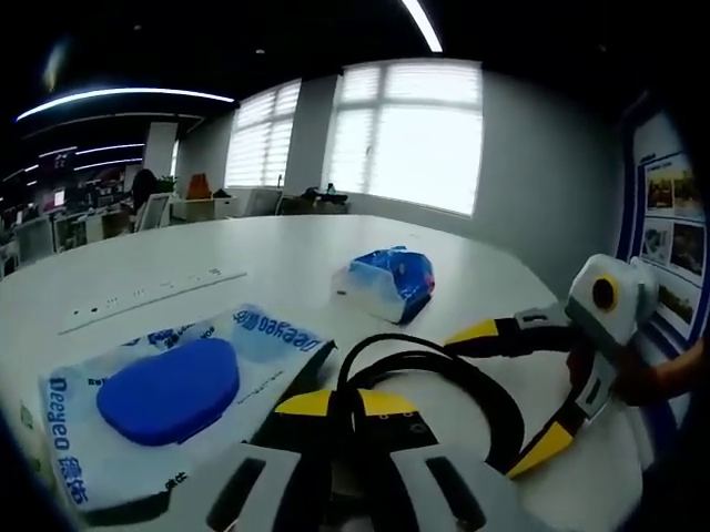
What distance separates the surface at (517, 198) from the blue plastic pouch located at (388, 283)? Use a full sentence. -> The blue plastic pouch located at (388, 283) lies at a distance from the surface at (517, 198) of about 2058 mm.
How far is it from the surface at (324, 268) over to the surface at (337, 167)? Use a full sentence. -> From the surface at (324, 268) to the surface at (337, 167) it is 2445 mm.
Is the blue plastic pouch located at (388, 283) more distant from the camera than 100 mm? Yes or no? -> yes
Out of the surface at (520, 268) and the surface at (517, 198), which is closer in? Use a full sentence. -> Of the surface at (520, 268) and the surface at (517, 198), the shallower in depth is the surface at (520, 268).
distance camera the surface at (473, 335)
Use a full sentence. -> Judging by eye, the surface at (473, 335) is 185 mm from the camera.
